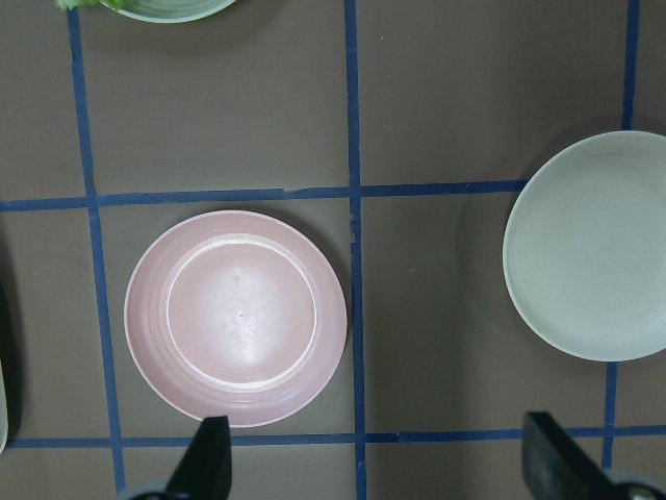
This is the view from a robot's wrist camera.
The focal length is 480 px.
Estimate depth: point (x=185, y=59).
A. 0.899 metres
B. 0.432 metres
B
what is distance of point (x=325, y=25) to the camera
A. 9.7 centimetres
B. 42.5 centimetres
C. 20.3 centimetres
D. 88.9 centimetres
B
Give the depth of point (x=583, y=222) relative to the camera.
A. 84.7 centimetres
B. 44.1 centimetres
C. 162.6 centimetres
B
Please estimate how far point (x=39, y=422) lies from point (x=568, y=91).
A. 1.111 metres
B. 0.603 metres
B
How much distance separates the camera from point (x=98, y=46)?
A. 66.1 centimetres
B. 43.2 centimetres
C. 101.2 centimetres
B
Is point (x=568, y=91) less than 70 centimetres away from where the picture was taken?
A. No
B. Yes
B
